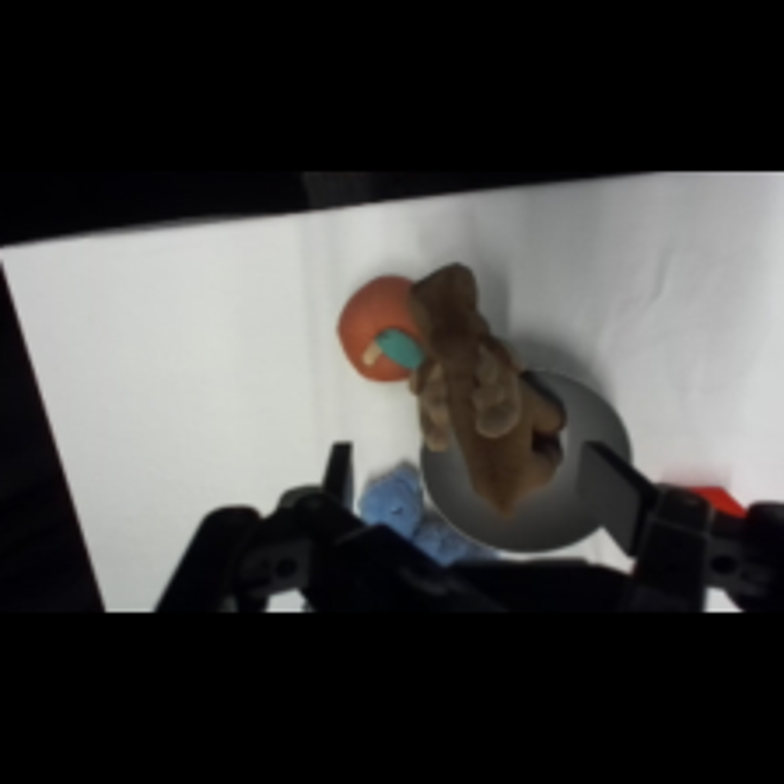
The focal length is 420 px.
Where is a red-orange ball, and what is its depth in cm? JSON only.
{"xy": [372, 320], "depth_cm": 35.5}
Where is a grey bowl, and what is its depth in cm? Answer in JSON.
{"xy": [596, 421], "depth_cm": 36.5}
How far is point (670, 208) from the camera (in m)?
0.344
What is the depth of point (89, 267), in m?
0.471
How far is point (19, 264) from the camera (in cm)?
48.9
